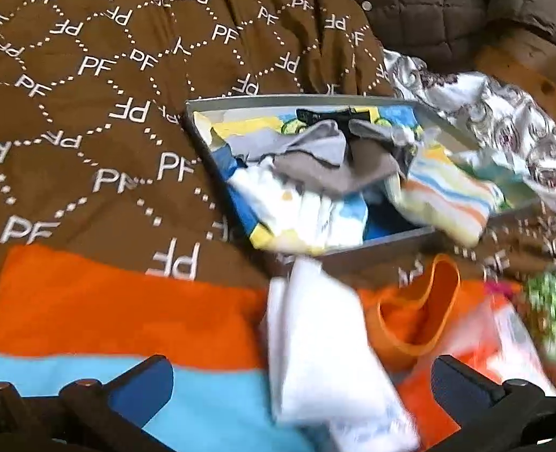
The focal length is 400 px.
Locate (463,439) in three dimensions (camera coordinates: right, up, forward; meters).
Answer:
(0.035, -0.040, 0.062)

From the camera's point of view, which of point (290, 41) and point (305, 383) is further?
point (290, 41)

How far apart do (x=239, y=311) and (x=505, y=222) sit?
310mm

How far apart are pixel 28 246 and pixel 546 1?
816 millimetres

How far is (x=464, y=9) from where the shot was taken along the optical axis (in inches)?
26.04

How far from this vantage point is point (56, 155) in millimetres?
258

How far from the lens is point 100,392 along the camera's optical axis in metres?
0.088

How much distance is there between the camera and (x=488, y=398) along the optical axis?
8.4 centimetres

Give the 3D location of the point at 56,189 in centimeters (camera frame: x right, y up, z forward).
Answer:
(-14.6, 2.7, 23.5)

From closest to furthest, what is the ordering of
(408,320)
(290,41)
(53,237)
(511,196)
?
(53,237) → (408,320) → (511,196) → (290,41)

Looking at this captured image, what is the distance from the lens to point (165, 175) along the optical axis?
0.315 meters

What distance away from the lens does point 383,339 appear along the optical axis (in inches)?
8.78

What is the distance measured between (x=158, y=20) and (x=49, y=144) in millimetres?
242

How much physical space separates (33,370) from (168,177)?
0.196m

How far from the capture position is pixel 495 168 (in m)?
0.388

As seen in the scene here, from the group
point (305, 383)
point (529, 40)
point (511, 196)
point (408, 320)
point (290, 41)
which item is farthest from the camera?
point (529, 40)

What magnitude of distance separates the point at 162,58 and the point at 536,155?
0.576 metres

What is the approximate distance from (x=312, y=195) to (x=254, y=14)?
324mm

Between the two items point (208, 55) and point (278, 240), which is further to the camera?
point (208, 55)

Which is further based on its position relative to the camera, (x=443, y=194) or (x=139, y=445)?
(x=443, y=194)

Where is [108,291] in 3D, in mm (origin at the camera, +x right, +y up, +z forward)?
(-95, -35, 208)

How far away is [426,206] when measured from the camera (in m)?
0.321

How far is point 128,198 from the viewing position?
0.256 metres
